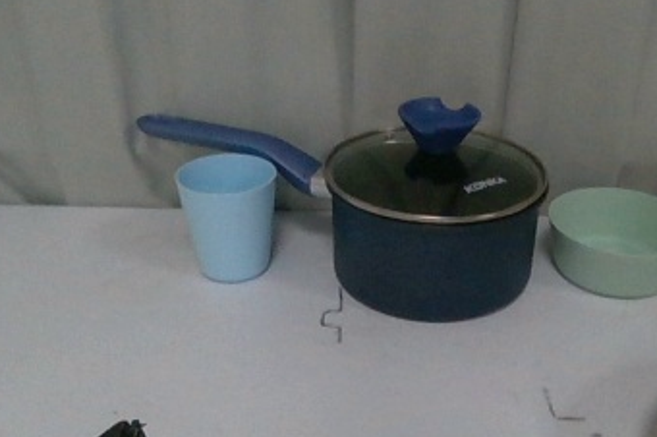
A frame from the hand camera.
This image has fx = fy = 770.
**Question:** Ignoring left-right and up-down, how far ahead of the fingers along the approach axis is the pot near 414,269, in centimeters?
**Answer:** 39.5

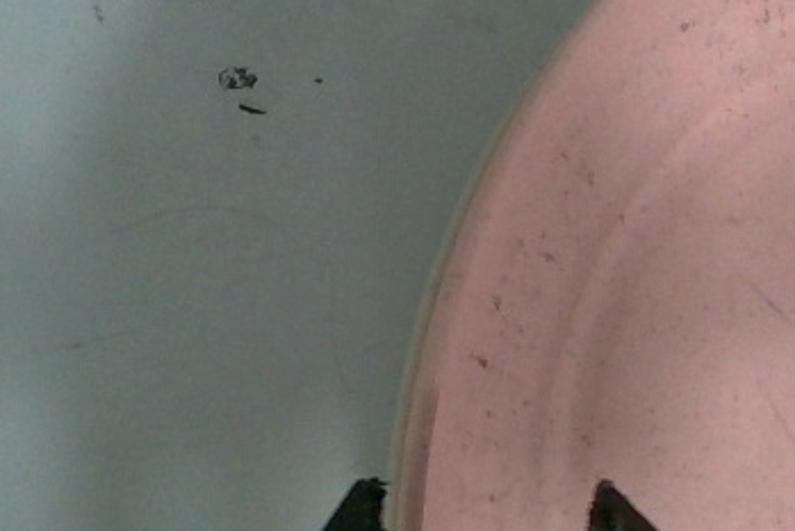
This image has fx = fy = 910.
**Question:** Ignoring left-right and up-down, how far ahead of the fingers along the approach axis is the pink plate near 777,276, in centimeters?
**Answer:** 6.2

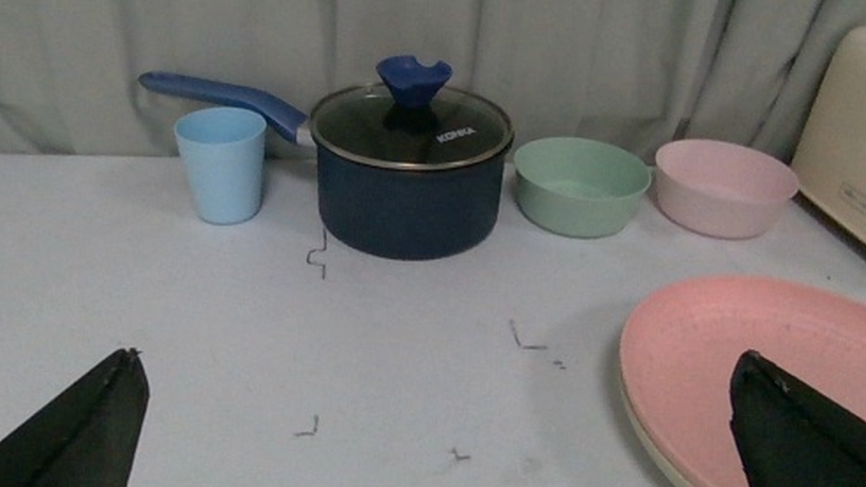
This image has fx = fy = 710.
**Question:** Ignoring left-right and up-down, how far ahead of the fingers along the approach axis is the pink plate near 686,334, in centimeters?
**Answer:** 29.1

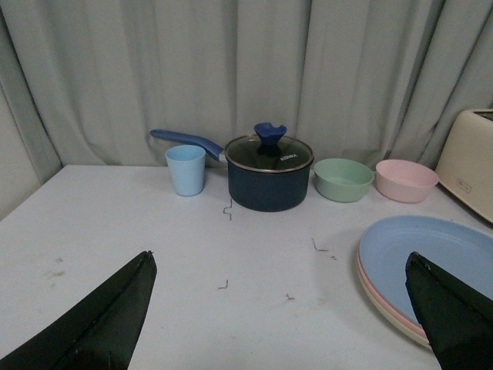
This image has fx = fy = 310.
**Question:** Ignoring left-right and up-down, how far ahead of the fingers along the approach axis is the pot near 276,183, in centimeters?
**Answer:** 39.1

